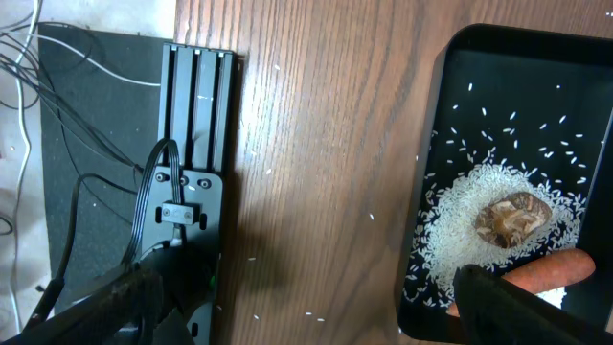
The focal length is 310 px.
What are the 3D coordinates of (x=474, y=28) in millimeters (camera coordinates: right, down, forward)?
(127, -112, 237)

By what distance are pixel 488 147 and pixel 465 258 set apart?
0.110m

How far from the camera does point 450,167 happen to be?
288 millimetres

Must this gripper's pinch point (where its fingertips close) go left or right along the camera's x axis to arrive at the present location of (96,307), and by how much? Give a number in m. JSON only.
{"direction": "left", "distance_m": 0.045}

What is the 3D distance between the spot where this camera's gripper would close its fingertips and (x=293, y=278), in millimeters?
232

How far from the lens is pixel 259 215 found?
30.4 cm

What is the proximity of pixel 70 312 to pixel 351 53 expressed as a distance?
10.45 inches

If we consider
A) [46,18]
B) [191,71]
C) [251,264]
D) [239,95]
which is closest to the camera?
[191,71]

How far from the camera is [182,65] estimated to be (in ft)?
0.851

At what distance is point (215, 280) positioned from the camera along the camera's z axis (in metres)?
0.288

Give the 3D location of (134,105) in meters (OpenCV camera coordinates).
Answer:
(-0.444, -0.171, 0.785)

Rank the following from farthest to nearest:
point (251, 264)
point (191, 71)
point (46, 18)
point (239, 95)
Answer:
point (46, 18) > point (251, 264) > point (239, 95) > point (191, 71)

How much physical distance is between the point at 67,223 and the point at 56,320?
1.000m

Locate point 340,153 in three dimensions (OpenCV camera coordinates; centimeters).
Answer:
(2.9, -1.8, 29.2)

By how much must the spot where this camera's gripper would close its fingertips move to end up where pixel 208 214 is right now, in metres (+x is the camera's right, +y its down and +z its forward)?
(-0.087, 0.002, 0.177)

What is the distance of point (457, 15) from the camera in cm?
26.8

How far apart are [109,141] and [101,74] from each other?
6.62 inches

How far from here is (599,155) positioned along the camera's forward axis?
28.4cm

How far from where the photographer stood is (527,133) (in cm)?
28.1

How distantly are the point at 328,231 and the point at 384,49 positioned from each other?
176mm

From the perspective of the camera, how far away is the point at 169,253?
26.9 cm

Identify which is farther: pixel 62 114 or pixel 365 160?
pixel 62 114

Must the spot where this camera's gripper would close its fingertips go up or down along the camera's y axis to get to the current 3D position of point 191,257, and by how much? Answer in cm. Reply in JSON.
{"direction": "down", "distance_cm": 4.2}

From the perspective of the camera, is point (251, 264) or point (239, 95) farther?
point (251, 264)

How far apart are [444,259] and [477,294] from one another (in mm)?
244

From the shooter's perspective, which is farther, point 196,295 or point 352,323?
point 352,323

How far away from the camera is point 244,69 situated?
0.279 meters
